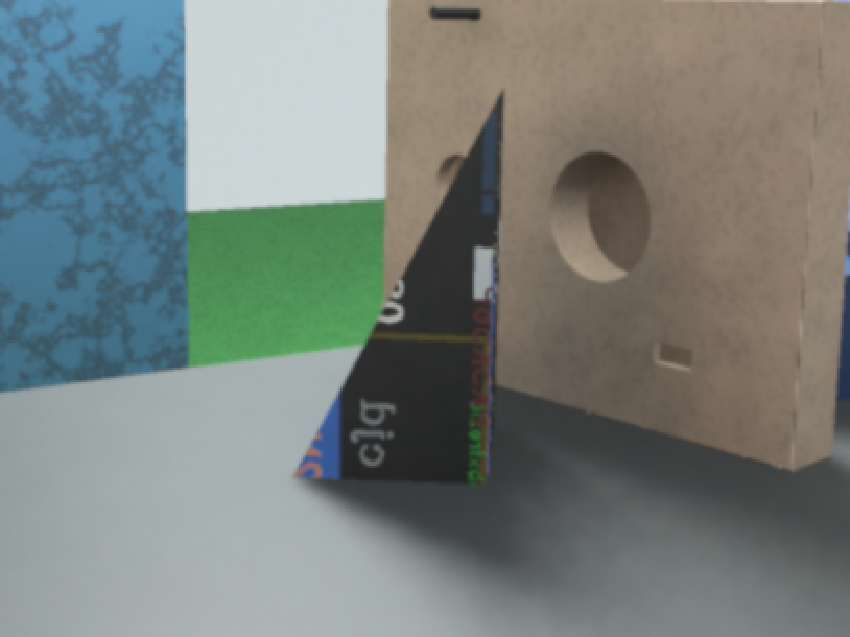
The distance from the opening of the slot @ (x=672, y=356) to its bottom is 0.3 centimetres.
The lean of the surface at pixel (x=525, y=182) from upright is 0°.
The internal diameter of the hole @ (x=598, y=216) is 4.5 centimetres.
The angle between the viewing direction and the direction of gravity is 77°.
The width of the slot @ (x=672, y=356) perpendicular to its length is 0.7 centimetres.
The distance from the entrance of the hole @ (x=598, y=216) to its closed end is 2.1 centimetres.
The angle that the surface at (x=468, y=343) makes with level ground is 90°.
